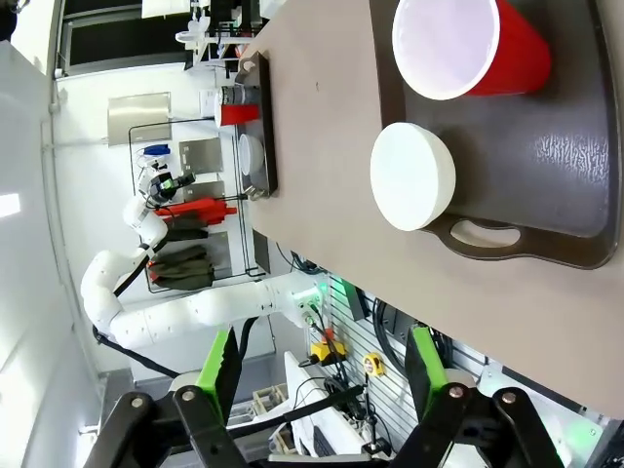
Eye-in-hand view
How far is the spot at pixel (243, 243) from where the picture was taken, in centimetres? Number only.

415.9

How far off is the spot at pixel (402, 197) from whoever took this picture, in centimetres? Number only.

36.4

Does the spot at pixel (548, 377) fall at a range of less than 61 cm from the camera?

Yes

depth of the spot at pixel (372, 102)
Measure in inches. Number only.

18.5

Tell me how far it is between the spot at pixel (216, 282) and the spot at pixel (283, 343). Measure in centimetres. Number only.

107.4

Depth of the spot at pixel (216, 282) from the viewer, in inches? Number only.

162.1

